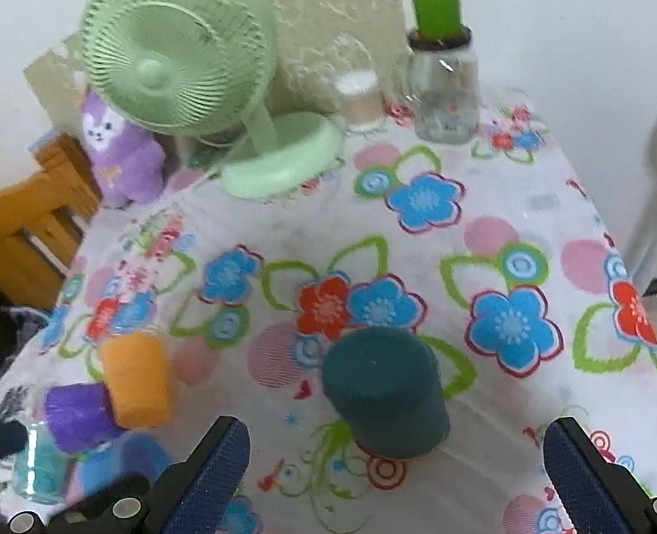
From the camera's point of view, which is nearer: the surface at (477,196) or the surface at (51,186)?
surface at (477,196)
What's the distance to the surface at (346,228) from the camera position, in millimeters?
438
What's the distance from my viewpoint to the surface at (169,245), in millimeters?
514
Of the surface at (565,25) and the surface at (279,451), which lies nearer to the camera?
surface at (279,451)
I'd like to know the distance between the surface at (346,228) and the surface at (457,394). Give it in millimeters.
215
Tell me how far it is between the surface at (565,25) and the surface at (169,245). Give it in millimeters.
639
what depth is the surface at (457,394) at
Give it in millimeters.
292
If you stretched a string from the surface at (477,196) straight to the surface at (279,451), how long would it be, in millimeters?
321
